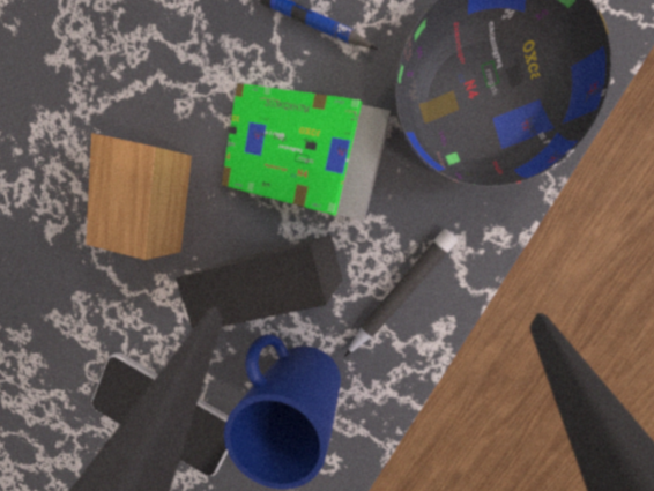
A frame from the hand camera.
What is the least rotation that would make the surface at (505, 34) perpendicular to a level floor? 55 degrees
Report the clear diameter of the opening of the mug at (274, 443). 7 centimetres
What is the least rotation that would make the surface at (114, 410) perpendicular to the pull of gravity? 0 degrees
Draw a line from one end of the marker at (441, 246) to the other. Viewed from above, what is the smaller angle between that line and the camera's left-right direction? 53 degrees
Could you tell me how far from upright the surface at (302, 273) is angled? 90 degrees
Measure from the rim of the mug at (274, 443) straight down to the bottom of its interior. 9 centimetres
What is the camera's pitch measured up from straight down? 13 degrees
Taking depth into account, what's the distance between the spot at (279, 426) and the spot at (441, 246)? 21 centimetres
